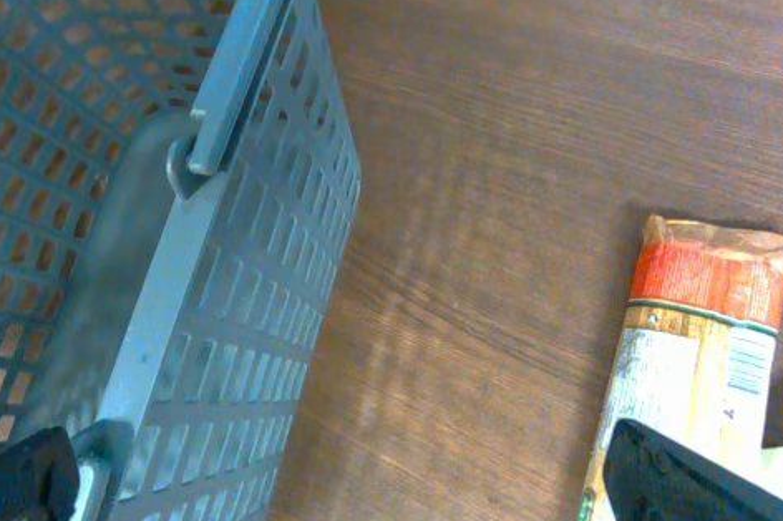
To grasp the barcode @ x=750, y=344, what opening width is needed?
27 millimeters
